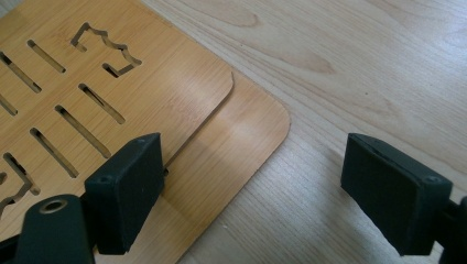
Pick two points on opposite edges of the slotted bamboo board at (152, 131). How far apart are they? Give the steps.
True size ≈ 12.7 cm
Edge pixels: (19, 131), (286, 131)
Size in pixels = 286 - 19 = 267 px
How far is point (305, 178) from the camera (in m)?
0.10
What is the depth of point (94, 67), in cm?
12.4
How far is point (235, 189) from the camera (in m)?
0.10
